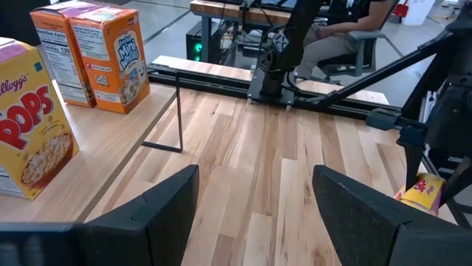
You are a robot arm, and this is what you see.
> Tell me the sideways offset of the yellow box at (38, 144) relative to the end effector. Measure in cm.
left: 19.4
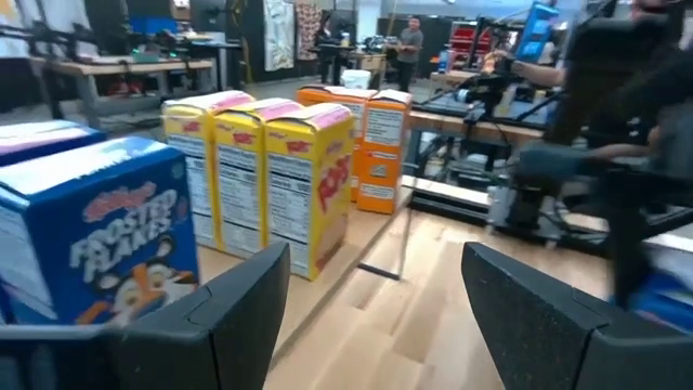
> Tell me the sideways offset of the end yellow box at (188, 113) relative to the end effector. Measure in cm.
left: 13.1
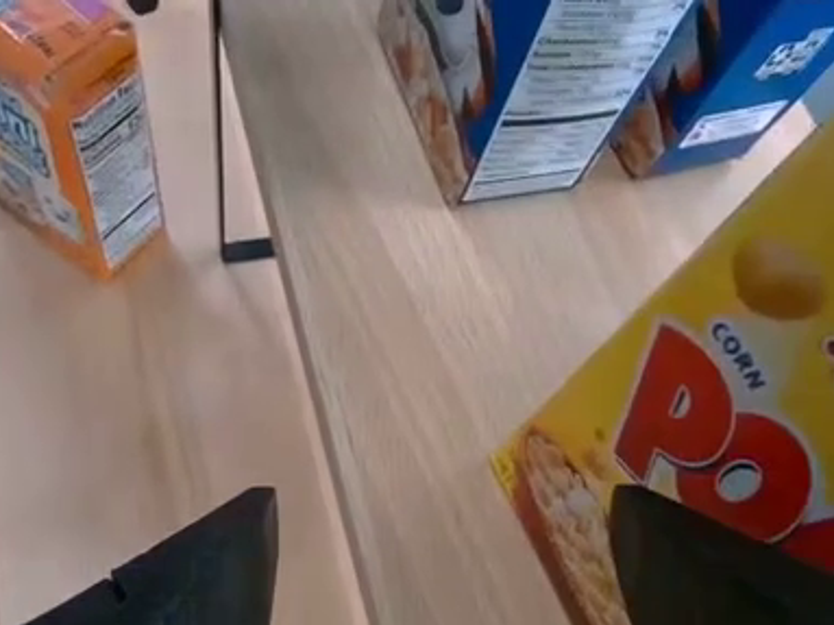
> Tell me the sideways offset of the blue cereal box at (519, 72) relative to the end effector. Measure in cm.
right: 1.9
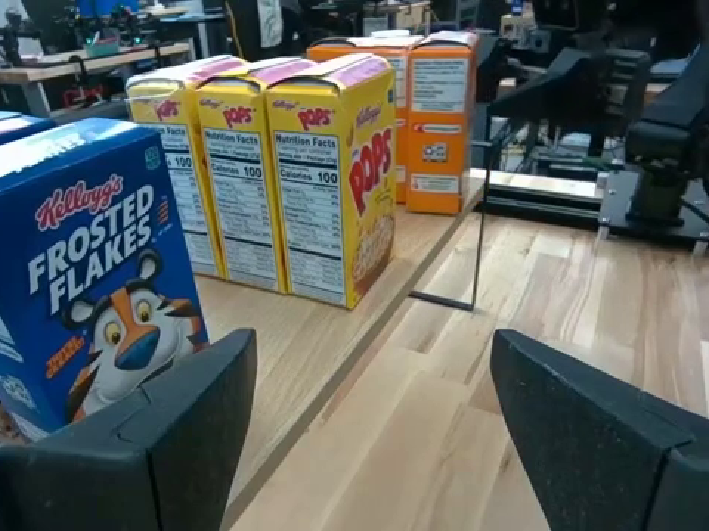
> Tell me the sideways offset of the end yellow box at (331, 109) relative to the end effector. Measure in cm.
left: 1.3
